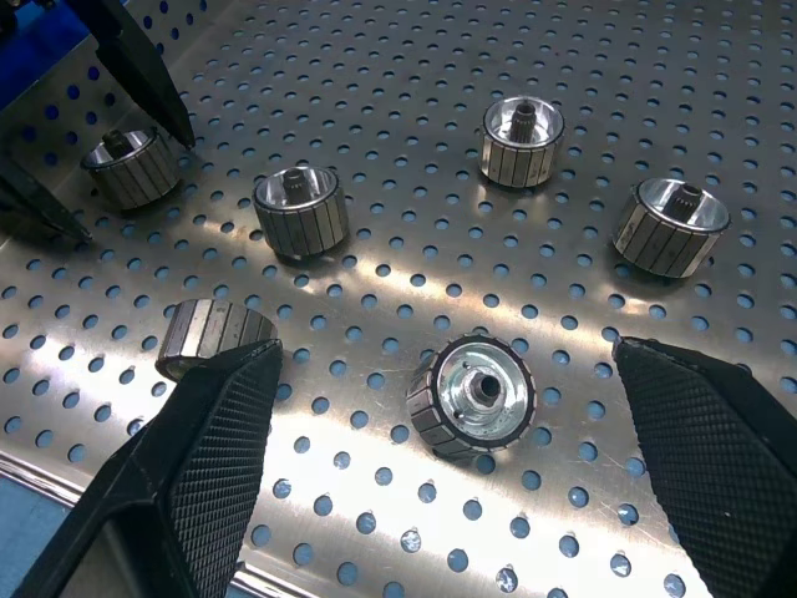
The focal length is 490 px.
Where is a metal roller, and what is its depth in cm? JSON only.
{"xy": [674, 221], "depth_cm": 18.6}
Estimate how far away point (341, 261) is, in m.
0.22
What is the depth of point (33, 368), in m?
0.20
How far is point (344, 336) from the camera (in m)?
0.20
